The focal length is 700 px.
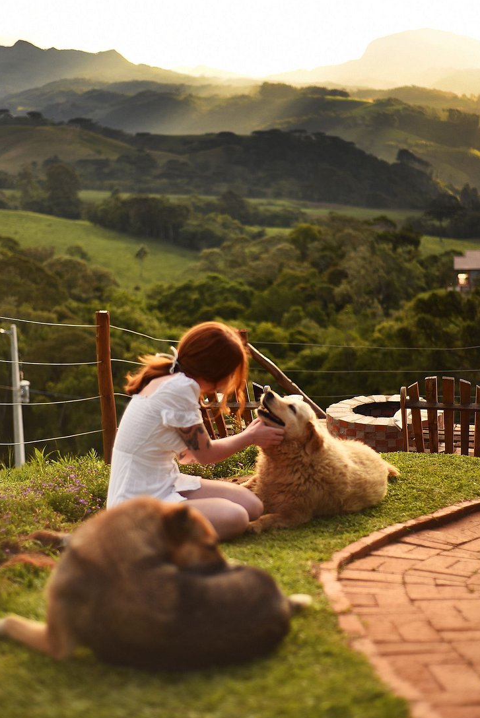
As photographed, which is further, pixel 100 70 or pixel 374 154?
pixel 100 70

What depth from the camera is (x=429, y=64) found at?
6913 centimetres

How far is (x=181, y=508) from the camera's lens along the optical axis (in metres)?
2.50

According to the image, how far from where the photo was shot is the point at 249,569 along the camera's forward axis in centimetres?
258

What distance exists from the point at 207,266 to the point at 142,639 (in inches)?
1882

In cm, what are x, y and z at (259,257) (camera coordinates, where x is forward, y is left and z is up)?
(4841, -133, 708)

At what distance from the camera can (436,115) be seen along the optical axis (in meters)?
62.8

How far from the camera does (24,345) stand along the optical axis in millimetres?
35107

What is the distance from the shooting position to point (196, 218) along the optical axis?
54.4 meters

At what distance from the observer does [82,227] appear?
5284cm

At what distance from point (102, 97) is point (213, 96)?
1101cm

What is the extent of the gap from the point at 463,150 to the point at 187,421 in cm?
6188

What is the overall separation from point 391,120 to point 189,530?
220ft

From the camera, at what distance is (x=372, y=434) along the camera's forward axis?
9153 mm

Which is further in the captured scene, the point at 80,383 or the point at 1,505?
the point at 80,383

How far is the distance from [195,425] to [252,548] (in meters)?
0.90

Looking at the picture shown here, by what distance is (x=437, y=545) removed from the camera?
4284mm

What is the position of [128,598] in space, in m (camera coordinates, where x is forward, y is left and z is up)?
(2.36, 0.38, -0.81)

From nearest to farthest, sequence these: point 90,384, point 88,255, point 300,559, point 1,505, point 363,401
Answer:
point 300,559 → point 1,505 → point 363,401 → point 90,384 → point 88,255

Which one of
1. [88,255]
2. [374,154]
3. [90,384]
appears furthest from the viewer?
[374,154]

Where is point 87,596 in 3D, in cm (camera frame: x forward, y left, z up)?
(238, 52, -81)

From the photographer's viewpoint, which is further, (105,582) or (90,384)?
(90,384)

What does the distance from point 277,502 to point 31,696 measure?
2484 millimetres
